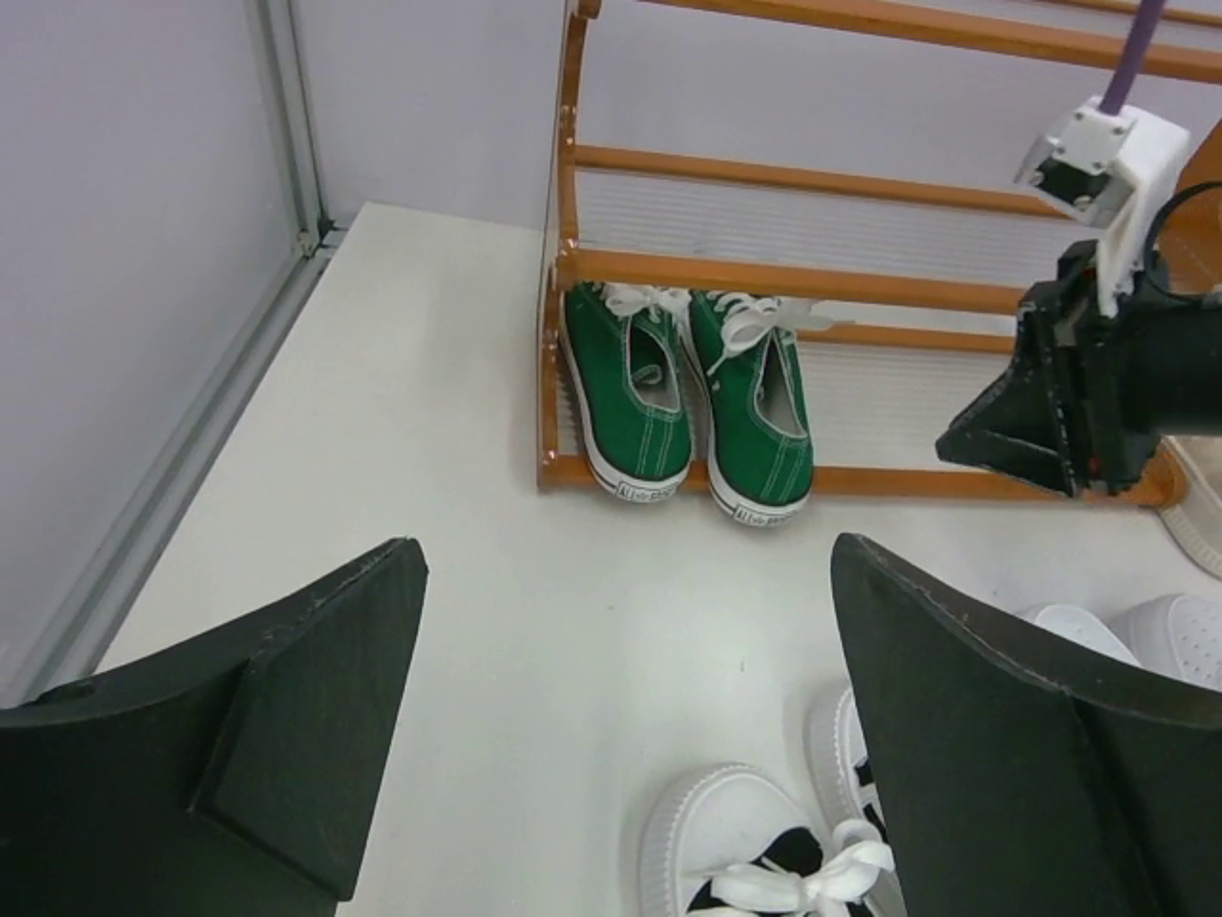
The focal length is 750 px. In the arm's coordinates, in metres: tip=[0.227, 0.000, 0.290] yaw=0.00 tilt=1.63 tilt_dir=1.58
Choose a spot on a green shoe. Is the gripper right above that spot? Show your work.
Green shoe: pixel (617, 325)
Going straight down, the gripper lands at: (539, 905)
Gap right in the picture ≈ 0.019 m
Gap up in the picture ≈ 0.321 m
Picture right, in the arm's axes = (cos(yaw), sin(yaw)) = (cos(0.00), sin(0.00)) = (1.000, 0.000)
Picture up, in the arm's axes = (-sin(yaw), cos(yaw)) = (0.000, 1.000)
Move = gap right · picture right + gap up · picture up = 0.019 · (1.000, 0.000) + 0.321 · (0.000, 1.000) = (0.019, 0.321) m
New position = tip + move = (0.227, 0.000) + (0.019, 0.321) = (0.246, 0.321) m
Length of the move = √(0.019² + 0.321²) = 0.322 m
Lined up (within 0.02 m)? 0.322 ≥ 0.02, so no
